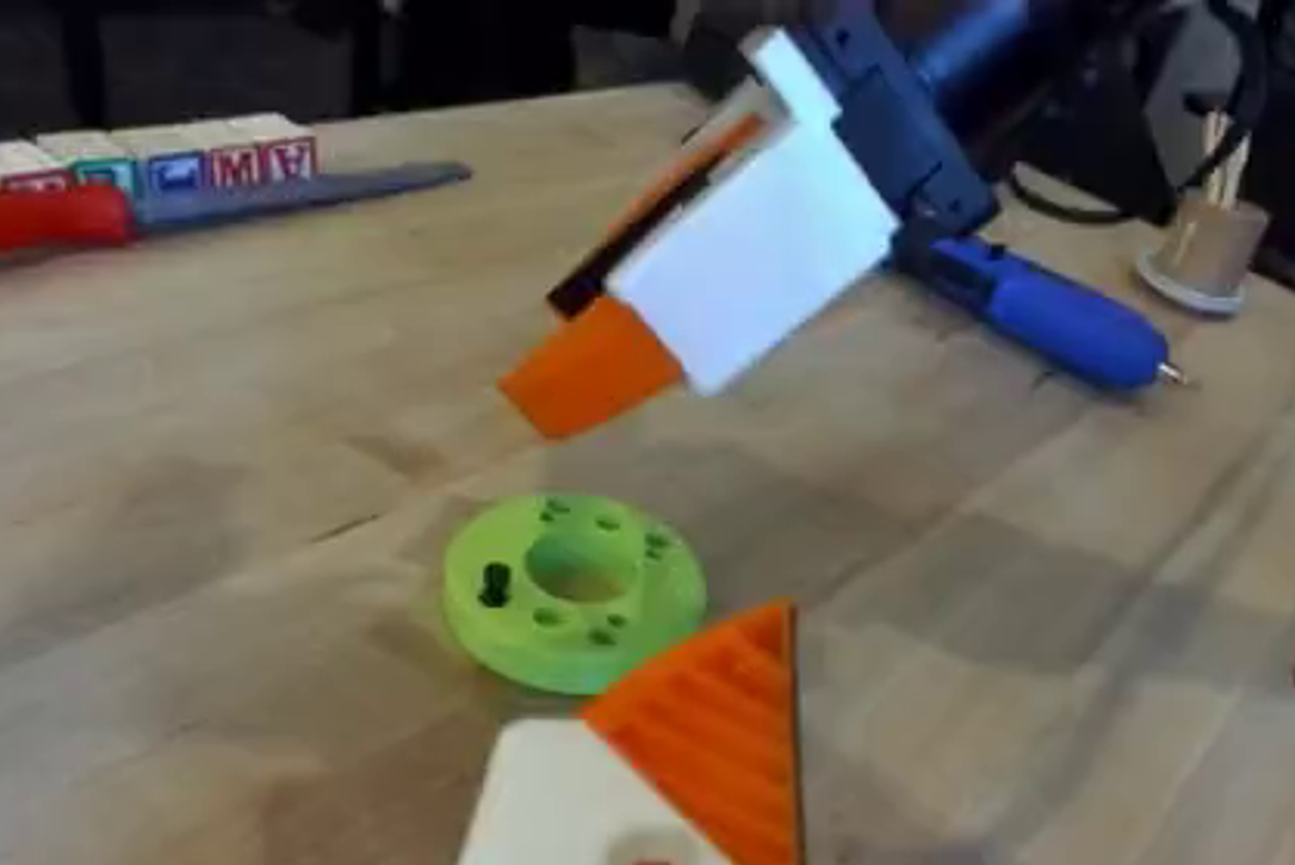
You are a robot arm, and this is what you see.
- How wide do my fingers need to spread to hold the green disc? [centimetres] A rough figure will do.
- About 9 centimetres.
- How far back from the lens is the green disc? [centimetres] A rough figure will do.
- About 40 centimetres.
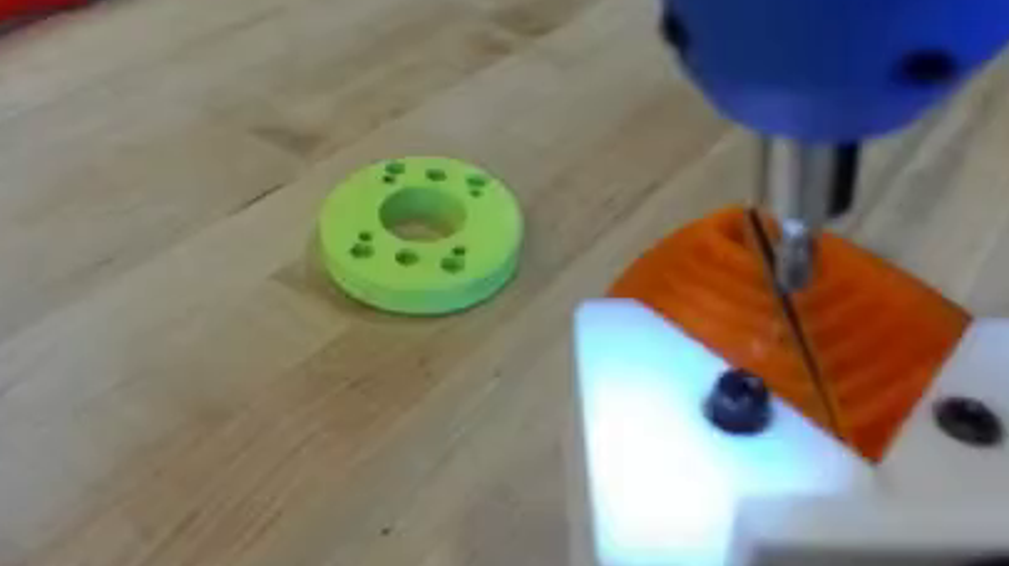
- How far back from the lens is the green disc? [centimetres] A rough figure will do.
- About 42 centimetres.
